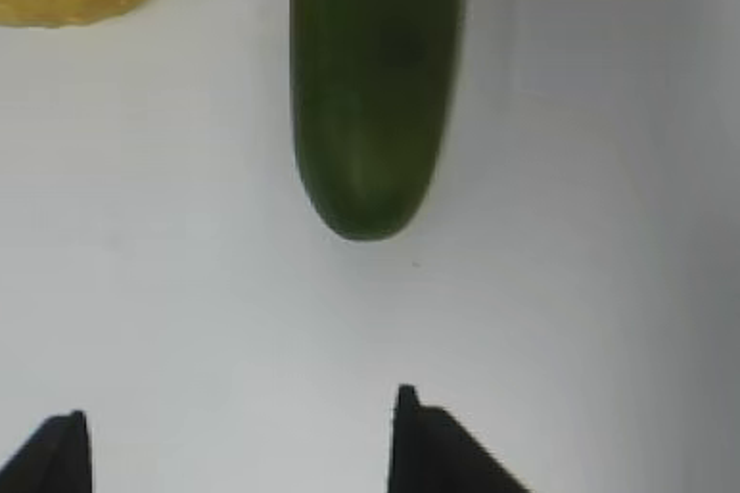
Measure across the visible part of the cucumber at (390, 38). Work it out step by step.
True span ~ 4.4 cm
Endpoints: (292, 27), (458, 47)
Span in pixels = sqrt((458 - 292)**2 + (47 - 27)**2) = 167 px
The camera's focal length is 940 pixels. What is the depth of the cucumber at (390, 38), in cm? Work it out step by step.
Depth = focal length * true span / span in pixels = 940 * 4.4 / 167 = 24.8 cm
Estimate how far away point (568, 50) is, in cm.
26.3
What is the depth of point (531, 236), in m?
0.26
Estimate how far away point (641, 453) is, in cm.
25.5
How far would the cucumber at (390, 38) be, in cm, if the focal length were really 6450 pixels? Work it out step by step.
Depth = focal length * true span / span in pixels = 6450 * 4.4 / 167 = 169.9 cm
